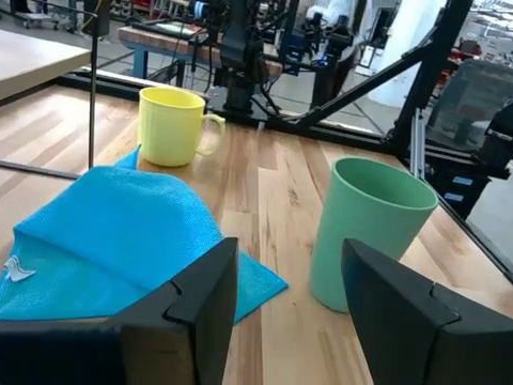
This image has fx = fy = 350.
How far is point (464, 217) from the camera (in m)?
0.841
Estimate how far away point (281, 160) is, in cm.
59.7
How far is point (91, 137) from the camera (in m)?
0.377
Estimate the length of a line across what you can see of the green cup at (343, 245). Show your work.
Actual size ≈ 13.5 cm
Endpoints: (312, 292), (396, 169)
Apparent size = √((396 - 312)² + (292 - 169)²) = 149 px
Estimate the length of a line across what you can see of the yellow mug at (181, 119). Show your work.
Actual size ≈ 10.7 cm
Endpoints: (179, 164), (183, 90)
Apparent size = √((183 - 179)² + (164 - 90)²) = 74 px
